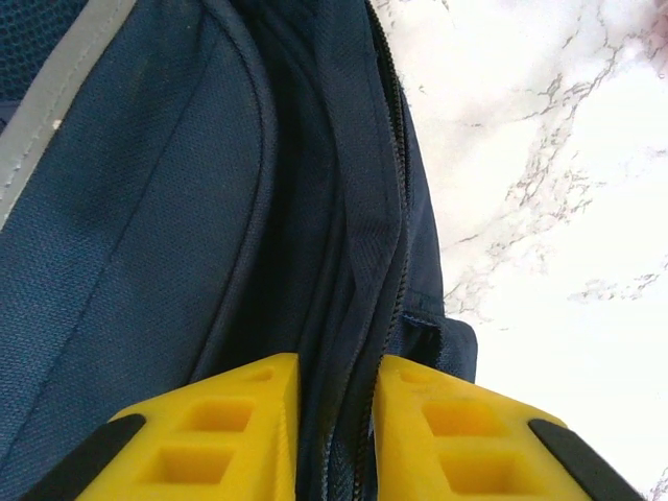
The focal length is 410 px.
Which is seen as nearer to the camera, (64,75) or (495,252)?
(64,75)

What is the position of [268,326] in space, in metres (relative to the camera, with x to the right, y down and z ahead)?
(-0.016, 0.019, 0.101)

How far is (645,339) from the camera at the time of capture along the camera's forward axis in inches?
8.02

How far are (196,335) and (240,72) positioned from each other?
62 mm

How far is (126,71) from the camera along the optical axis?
9.0cm

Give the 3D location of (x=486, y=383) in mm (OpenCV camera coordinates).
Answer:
(71, 62, 186)

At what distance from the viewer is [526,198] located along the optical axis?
7.72 inches

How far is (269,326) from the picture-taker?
10.1 cm

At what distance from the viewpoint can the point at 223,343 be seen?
9.5 cm

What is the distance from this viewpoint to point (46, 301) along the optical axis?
0.084 metres

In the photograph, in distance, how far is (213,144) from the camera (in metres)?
0.094

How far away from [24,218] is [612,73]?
25.8 cm

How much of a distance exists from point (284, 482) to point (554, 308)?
0.167 meters

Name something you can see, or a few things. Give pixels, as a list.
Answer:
- zip (403, 266)

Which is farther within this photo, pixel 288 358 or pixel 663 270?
pixel 663 270

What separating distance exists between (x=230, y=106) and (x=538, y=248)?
0.162m

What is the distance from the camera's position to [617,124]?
209 mm

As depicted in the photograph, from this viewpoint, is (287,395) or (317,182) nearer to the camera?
(287,395)
